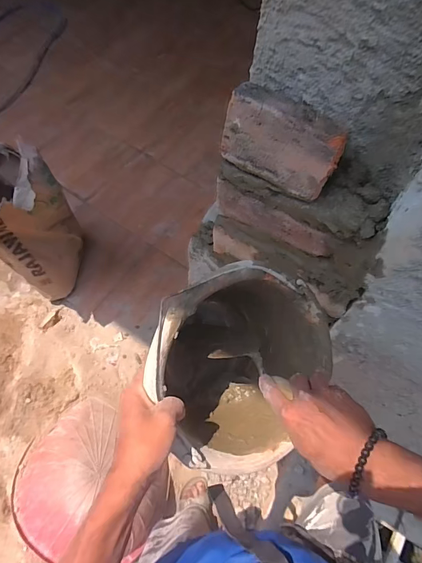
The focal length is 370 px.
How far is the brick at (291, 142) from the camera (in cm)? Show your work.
Edges: (226, 110), (335, 170)
Real size ≈ 15.3 cm
Apparent size = √((335 - 226)² + (170 - 110)²) = 124 px
Depth = focal length · real size / apparent size = 370 · 15.3 / 124 = 45.7 cm
